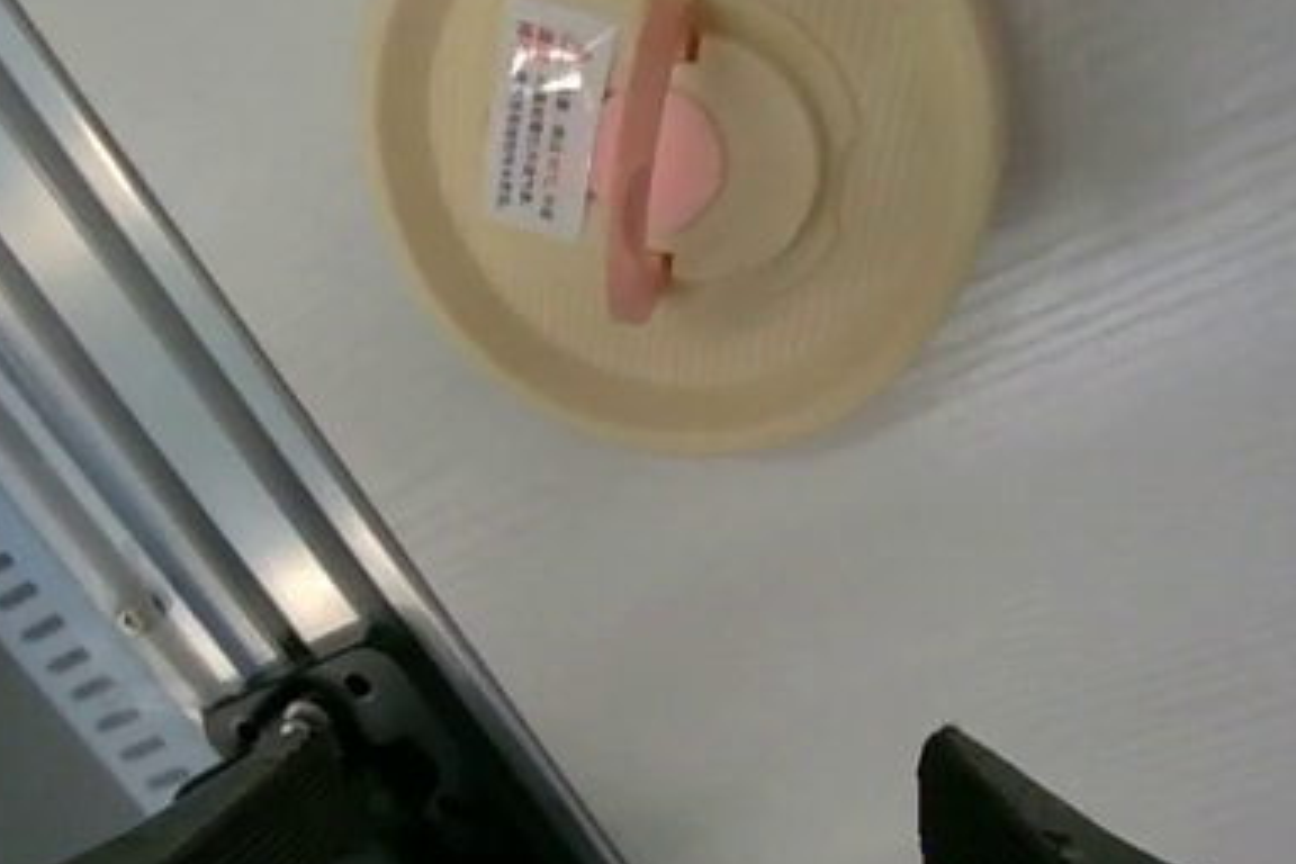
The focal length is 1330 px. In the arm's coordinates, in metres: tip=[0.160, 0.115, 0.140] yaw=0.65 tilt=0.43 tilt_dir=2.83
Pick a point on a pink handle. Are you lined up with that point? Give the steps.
Pink handle: at (639, 271)
Going straight down, the gripper lands at: (782, 373)
Gap right in the image ≈ -0.021 m
Gap up in the image ≈ 0.025 m
Image right, in the arm's axes = (cos(yaw), sin(yaw)) = (cos(0.65), sin(0.65)) = (0.796, 0.605)
Image up, in the arm's axes = (-sin(yaw), cos(yaw)) = (-0.605, 0.796)
Move = gap right × image right + gap up × image up = -0.021 × (0.796, 0.605) + 0.025 × (-0.605, 0.796) = (-0.032, 0.007) m
Target = tip + move = (0.160, 0.115) + (-0.032, 0.007) = (0.128, 0.122) m
Length of the move = √((-0.032)² + 0.007²) = 0.033 m
Lined up (within 0.02 m)? 0.033 ≥ 0.02, so no
